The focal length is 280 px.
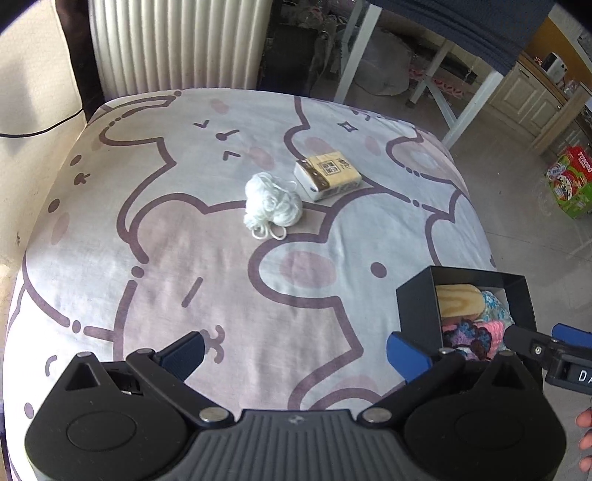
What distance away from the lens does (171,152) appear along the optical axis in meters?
0.34

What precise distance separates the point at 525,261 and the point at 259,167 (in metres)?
0.89

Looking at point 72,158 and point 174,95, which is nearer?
point 72,158

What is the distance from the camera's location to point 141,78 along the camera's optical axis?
389mm

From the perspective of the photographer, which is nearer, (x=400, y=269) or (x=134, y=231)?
(x=134, y=231)

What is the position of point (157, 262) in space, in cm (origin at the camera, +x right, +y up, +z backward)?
(-14.7, 0.9, -26.9)

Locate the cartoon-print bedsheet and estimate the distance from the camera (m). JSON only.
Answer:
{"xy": [185, 259], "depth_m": 0.277}

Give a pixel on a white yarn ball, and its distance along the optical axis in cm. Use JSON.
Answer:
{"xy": [272, 204], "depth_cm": 27.7}

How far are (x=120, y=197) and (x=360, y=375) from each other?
0.35m

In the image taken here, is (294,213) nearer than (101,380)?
No

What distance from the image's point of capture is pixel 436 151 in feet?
1.55

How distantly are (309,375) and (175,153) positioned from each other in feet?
1.08

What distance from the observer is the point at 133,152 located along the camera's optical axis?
0.33m

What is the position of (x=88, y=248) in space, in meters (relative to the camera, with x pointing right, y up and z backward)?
(-0.243, 0.026, -0.259)

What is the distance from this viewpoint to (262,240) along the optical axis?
303 mm

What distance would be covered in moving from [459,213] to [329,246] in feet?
0.89

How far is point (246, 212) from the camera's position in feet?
0.95

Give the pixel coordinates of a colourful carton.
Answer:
(570,185)

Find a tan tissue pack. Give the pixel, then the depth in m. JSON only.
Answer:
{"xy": [328, 175], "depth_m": 0.333}

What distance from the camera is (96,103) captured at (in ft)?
1.26

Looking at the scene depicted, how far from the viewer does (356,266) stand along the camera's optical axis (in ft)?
1.04

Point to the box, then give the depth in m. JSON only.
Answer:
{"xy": [418, 307], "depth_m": 0.266}
